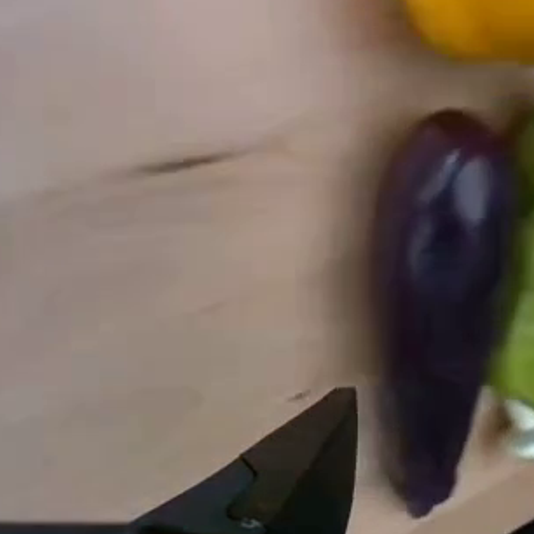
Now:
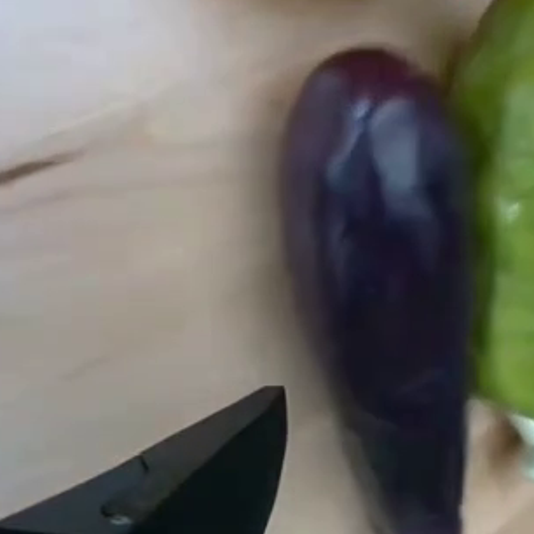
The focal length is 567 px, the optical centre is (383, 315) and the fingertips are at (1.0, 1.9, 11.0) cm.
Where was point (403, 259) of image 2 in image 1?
[461, 274]
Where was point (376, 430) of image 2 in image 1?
[409, 395]
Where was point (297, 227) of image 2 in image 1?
[384, 239]
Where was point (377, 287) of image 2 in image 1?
[437, 292]
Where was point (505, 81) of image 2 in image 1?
out of view
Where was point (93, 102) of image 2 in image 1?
[250, 119]
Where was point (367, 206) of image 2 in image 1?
[443, 231]
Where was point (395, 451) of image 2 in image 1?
[419, 414]
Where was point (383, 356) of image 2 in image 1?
[430, 342]
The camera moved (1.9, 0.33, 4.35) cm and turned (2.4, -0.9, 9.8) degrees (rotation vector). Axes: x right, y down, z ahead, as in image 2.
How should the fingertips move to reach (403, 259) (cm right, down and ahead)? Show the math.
Match in image 1: (461, 274)
Lens distortion: small
With the camera's turn undone = (461, 274) rotated by (-2.4, 0.9, -9.8) degrees = (464, 284)
Disparity in x = 464 - 403 = 61 px
Pixels from centre = 464 - 383 = 81 px
Depth = (focal length × move right - pixels from centre × move ahead) / disparity = (567 × 1.9 - 81 × 4.35) / 61 = (1077.3 - 352.35) / 61 = 724.95 / 61 = 11.9 cm
Right of the camera = (x - centre x) × depth / focal length = (403 - 383) × 11.9 / 567 = 0.4 cm
Down from the camera = (y - centre y) × depth / focal length = (259 - 315) × 11.9 / 567 = -1.2 cm
Offset = (right, down, depth) - fingertips = (0.4, -1.2, 11.9) - (1.0, 1.9, 11.0) = (-0.6, -3.1, 0.9) cm
Would closing now pinch that exact spot? no
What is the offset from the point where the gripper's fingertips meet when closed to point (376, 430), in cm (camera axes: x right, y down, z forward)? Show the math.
Match in image 1: (409, 395)
Lens distortion: small
With the camera's turn undone = (409, 395) rotated by (-2.4, 0.9, -9.8) degrees = (433, 413)
Disparity in x = 433 - 376 = 57 px
Pixels from centre = 433 - 383 = 50 px
Depth = (focal length × move right - pixels from centre × move ahead) / disparity = (567 × 1.9 - 50 × 4.35) / 57 = (1077.3 - 217.5) / 57 = 859.8 / 57 = 15.1 cm
Right of the camera = (x - centre x) × depth / focal length = (376 - 383) × 15.1 / 567 = -0.2 cm
Down from the camera = (y - centre y) × depth / focal length = (430 - 315) × 15.1 / 567 = 3.1 cm
Offset = (right, down, depth) - fingertips = (-0.2, 3.1, 15.1) - (1.0, 1.9, 11.0) = (-1.2, 1.2, 4.1) cm
Would closing now pinch that exact spot? no
